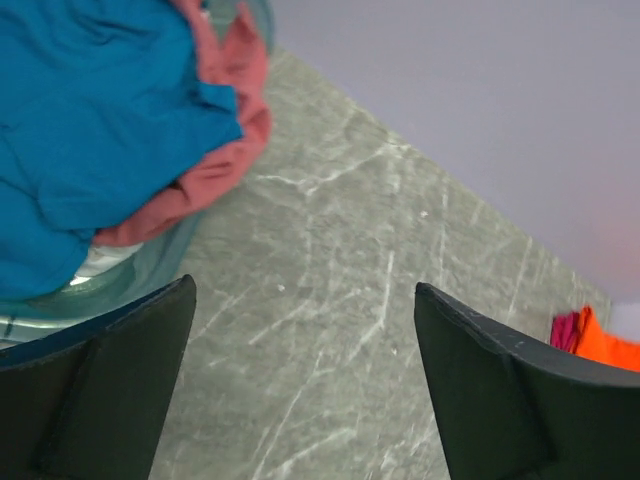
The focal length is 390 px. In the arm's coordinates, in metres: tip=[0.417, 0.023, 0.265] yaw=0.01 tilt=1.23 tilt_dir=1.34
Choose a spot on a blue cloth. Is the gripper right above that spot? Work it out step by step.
Blue cloth: pixel (107, 112)
Where the gripper would land: (159, 322)
Gap right in the image: about -0.071 m
Gap up in the image: about 0.125 m
Image right, in the arm's axes = (cos(yaw), sin(yaw)) = (cos(0.01), sin(0.01)) = (1.000, 0.010)
Image up, in the arm's axes = (-sin(yaw), cos(yaw)) = (-0.010, 1.000)
Move = gap right * image right + gap up * image up = -0.071 * (1.000, 0.010) + 0.125 * (-0.010, 1.000) = (-0.072, 0.124) m
New position = tip + move = (0.417, 0.023) + (-0.072, 0.124) = (0.345, 0.147) m
Length of the move = sqrt((-0.072)^2 + 0.124^2) = 0.143 m
Lined up (within 0.02 m)? 0.143 >= 0.02, so no
